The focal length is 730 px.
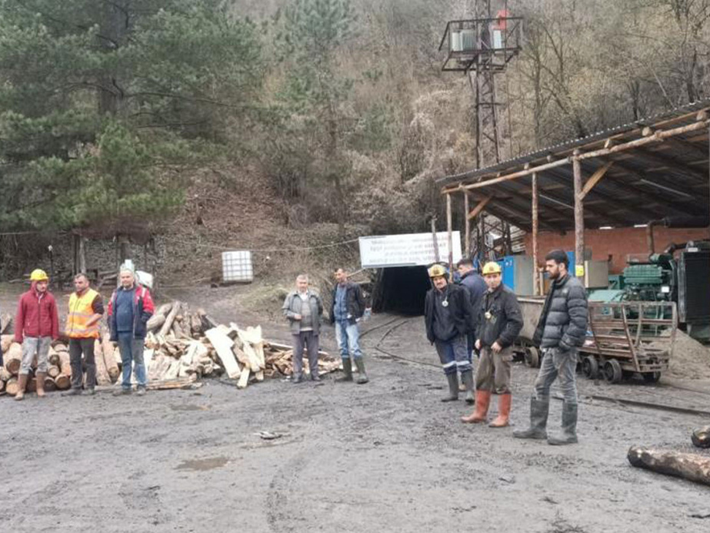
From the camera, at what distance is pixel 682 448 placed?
734 centimetres

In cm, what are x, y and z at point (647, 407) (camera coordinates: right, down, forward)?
(391, 189, 986)

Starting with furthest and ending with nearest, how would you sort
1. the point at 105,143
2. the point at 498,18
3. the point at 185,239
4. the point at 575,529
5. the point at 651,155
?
the point at 185,239, the point at 498,18, the point at 105,143, the point at 651,155, the point at 575,529

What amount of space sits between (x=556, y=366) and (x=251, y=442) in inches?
133

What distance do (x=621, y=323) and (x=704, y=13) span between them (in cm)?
1740

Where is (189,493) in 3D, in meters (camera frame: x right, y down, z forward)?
(-1.37, 1.87, 6.02)

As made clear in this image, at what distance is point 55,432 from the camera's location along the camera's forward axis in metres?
8.95

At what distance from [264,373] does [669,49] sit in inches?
754

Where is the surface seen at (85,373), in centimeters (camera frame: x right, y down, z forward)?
(-450, 178, 1216)

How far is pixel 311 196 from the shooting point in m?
34.9

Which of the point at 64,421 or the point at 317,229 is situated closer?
the point at 64,421

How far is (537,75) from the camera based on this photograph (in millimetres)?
30315

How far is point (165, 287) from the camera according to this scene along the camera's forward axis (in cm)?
2781

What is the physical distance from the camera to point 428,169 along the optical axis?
101ft

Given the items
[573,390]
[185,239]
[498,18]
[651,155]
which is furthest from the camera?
[185,239]

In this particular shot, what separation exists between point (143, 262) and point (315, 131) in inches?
348

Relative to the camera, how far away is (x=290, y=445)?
7.87 m

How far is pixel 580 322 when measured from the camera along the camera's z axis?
7233 mm

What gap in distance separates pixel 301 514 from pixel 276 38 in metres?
23.4

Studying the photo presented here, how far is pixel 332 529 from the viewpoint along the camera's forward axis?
507 cm

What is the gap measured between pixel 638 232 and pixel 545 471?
16125mm

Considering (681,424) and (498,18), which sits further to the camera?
(498,18)

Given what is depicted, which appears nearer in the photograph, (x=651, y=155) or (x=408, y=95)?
(x=651, y=155)
